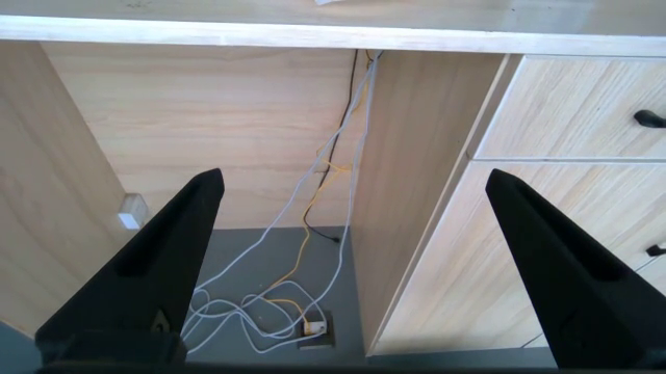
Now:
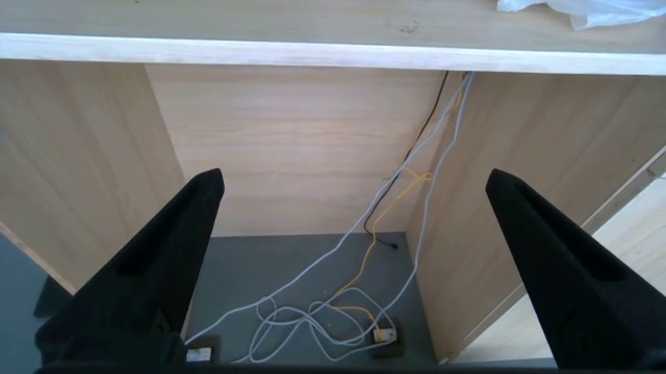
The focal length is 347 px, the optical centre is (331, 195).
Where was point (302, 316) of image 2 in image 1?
[233, 308]
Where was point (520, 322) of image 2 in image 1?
[421, 311]
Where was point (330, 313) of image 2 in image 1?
[262, 306]
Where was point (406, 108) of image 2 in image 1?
[323, 99]
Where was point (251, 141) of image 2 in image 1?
[173, 133]
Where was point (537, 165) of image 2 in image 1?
[413, 152]
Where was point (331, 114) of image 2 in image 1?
[248, 105]
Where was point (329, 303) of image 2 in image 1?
[262, 296]
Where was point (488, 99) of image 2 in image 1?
[388, 87]
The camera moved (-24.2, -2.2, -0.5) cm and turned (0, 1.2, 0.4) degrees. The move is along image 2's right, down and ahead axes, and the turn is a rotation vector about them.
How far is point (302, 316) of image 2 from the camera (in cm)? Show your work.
Same point in image 1: (233, 308)
Lens distortion: small
With the camera's turn undone = (233, 308) rotated by (0, -1.2, -0.4) degrees = (226, 309)
Disparity in x = 226 - 302 = -76 px
Pixels from centre = 226 - 331 = -105 px
Depth = (focal length · move right - pixels from centre · move ahead) / disparity = (347 · (-24.2) - (-105) · (-0.5)) / (-76) = (-8397.4 - 52.5) / (-76) = -8449.9 / (-76) = 111.2 cm
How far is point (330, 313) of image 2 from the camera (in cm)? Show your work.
Same point in image 1: (262, 306)
Lens distortion: small
With the camera's turn undone = (262, 306) rotated by (0, -1.2, -0.4) degrees = (255, 307)
Disparity in x = 255 - 330 = -75 px
Pixels from centre = 255 - 331 = -76 px
Depth = (focal length · move right - pixels from centre · move ahead) / disparity = (347 · (-24.2) - (-76) · (-0.5)) / (-75) = (-8397.4 - 38) / (-75) = -8435.4 / (-75) = 112.5 cm
